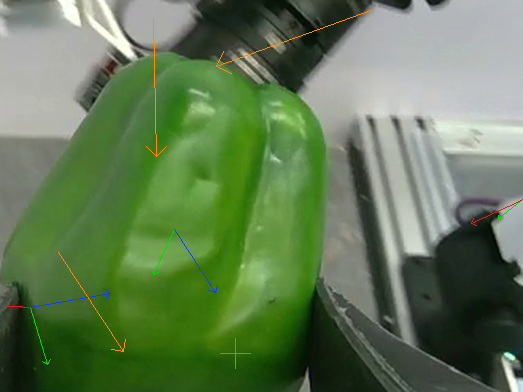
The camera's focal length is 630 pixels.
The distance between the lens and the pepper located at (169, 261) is 12 cm.
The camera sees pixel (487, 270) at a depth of 46 cm.
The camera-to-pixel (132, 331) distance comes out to 12 cm.
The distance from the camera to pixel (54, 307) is 12 cm.
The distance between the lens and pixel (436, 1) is 27 cm.
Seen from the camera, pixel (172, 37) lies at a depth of 67 cm.
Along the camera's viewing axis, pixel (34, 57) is 68 cm out.
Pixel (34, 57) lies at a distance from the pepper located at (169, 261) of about 63 cm.
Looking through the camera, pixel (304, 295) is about 13 cm away.
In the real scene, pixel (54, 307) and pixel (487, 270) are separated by 40 cm, point to point.
